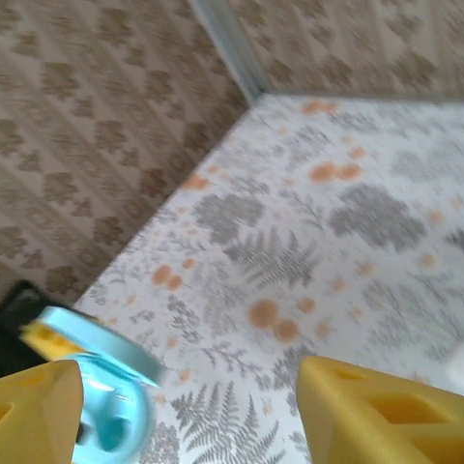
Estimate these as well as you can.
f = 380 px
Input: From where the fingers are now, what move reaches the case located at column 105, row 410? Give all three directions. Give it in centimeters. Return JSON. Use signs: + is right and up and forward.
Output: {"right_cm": -3.5, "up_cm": -6.7, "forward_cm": 4.5}
